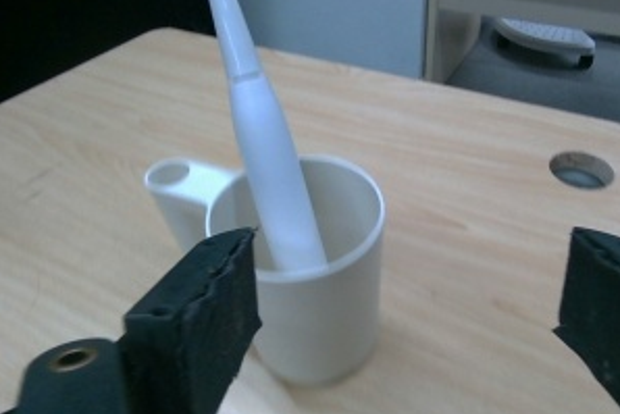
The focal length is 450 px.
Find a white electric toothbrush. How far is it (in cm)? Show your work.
Pixel: (273, 169)
Endpoints: (236, 130), (284, 116)
Apparent size = sqrt((284 - 236)^2 + (130 - 116)^2) = 50 px
True size ≈ 1.9 cm
Distance = focal length * true size / apparent size = 450 * 1.9 / 50 = 17.1 cm
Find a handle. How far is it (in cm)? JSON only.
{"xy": [186, 182], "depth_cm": 20.2}
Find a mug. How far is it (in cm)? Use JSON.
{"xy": [319, 302], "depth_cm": 18.1}
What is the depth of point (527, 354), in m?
0.25
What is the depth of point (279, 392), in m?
0.24
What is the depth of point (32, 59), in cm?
119.9
